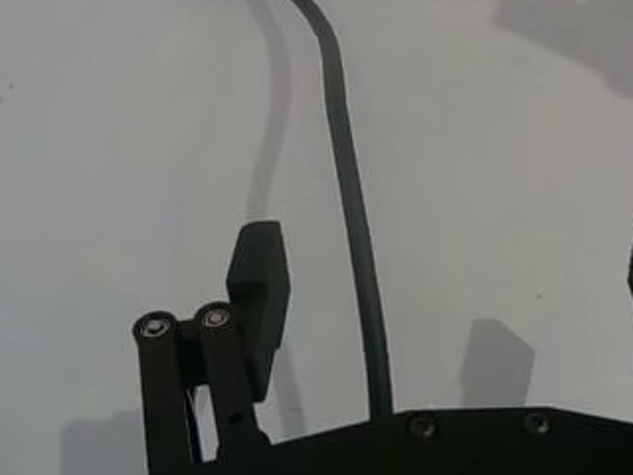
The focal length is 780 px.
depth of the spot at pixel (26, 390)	22 centimeters
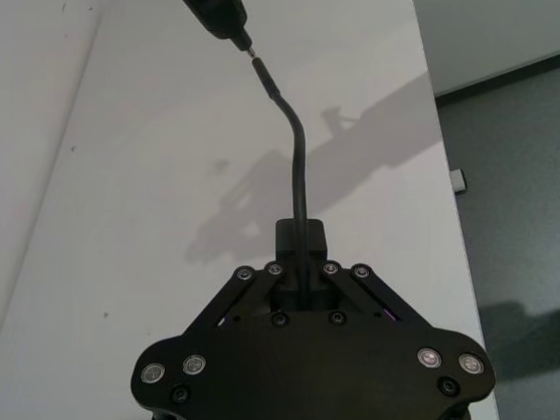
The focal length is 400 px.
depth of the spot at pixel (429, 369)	10 centimeters
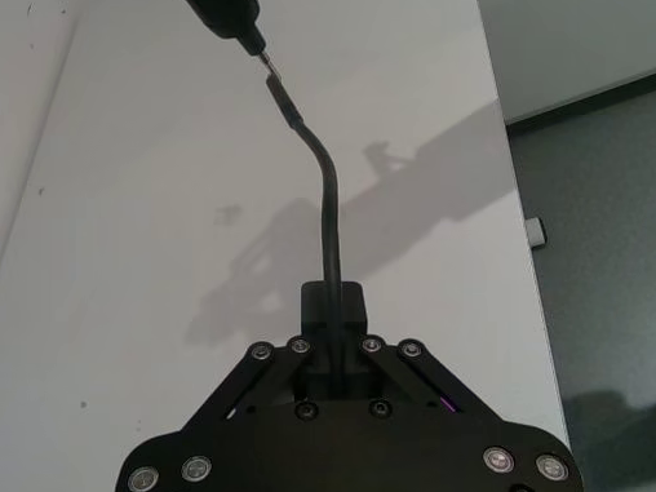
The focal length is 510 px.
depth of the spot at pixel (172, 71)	53 centimeters
